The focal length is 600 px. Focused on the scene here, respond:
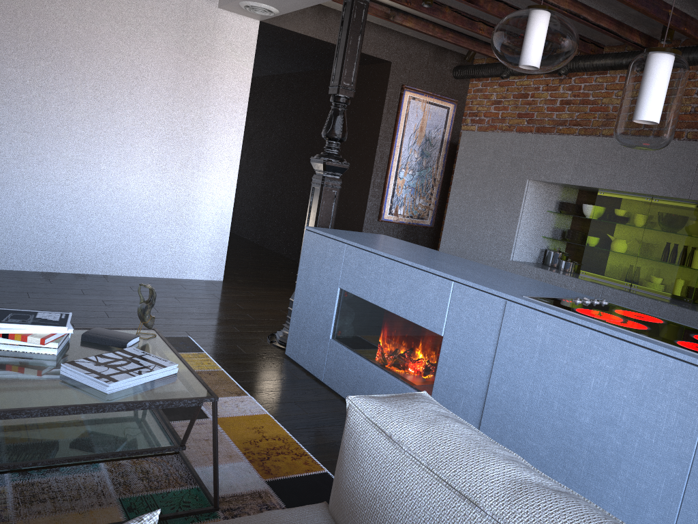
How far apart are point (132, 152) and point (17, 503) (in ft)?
12.2

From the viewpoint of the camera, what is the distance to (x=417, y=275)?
9.23ft

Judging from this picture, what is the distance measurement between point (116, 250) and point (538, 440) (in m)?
4.13

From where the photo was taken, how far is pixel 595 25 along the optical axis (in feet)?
15.1

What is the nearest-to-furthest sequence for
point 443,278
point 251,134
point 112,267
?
point 443,278 → point 112,267 → point 251,134

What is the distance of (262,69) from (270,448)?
6.80m

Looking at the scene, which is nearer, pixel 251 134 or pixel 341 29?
pixel 341 29

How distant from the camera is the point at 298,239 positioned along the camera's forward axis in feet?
25.4

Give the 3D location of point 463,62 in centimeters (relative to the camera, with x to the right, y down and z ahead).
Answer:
(128, -228, 679)

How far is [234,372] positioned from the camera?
3408 millimetres

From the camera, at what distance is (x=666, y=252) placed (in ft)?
14.8

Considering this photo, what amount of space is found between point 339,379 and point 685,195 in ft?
8.83

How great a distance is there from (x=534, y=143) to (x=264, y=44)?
315cm

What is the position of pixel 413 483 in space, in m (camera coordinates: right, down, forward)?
(0.13, 0.45, 1.25)

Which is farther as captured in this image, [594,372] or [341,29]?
[341,29]

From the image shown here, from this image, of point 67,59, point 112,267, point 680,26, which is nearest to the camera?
point 680,26

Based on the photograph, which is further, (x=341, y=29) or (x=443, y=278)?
(x=341, y=29)

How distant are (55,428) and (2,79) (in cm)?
354

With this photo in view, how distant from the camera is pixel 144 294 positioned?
4.79m

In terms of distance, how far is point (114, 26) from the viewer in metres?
4.84

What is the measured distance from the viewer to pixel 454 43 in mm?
5850

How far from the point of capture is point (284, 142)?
27.0 ft

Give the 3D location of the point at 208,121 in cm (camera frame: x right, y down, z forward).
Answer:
(-126, -129, 541)
